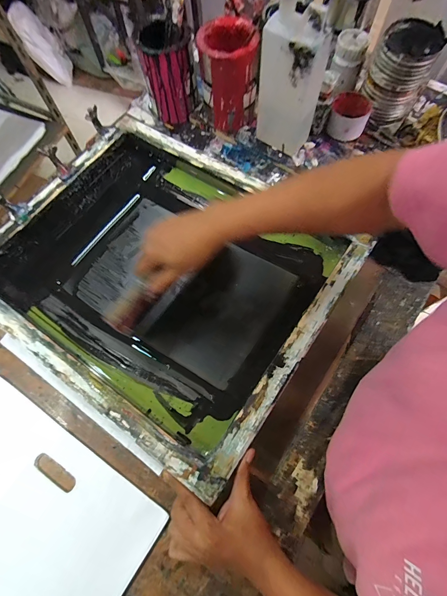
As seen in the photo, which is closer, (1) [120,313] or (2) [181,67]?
(1) [120,313]

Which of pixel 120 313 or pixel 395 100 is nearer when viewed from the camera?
pixel 120 313

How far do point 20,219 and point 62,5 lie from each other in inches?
82.35

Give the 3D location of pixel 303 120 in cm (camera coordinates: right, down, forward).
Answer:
(14.6, -32.3, 55.0)

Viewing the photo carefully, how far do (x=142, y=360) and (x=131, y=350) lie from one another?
0.027 meters

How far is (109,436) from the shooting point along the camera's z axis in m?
0.455

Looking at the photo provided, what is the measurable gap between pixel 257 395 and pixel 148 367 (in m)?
0.179

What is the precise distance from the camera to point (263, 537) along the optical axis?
35.4 cm

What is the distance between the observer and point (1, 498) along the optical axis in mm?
430

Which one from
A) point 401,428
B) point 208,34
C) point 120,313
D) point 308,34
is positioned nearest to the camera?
point 401,428

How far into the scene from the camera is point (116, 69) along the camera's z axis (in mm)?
1638

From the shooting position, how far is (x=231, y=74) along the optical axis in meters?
0.541

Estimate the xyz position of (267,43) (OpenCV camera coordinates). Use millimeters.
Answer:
(68, -391, 470)

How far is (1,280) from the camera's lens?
546 millimetres

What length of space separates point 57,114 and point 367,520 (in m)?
1.559

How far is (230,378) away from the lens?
0.447 metres

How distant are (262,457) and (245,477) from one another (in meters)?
0.302

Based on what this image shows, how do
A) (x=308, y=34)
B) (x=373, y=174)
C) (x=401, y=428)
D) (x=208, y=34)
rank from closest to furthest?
1. (x=401, y=428)
2. (x=373, y=174)
3. (x=308, y=34)
4. (x=208, y=34)

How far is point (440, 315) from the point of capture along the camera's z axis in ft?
0.897

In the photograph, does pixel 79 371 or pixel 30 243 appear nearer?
pixel 79 371

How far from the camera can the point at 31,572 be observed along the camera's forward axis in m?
0.395

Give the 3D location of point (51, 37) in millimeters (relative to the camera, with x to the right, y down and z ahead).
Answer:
(-1067, -1612, 1942)

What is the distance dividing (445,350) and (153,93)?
0.695 metres
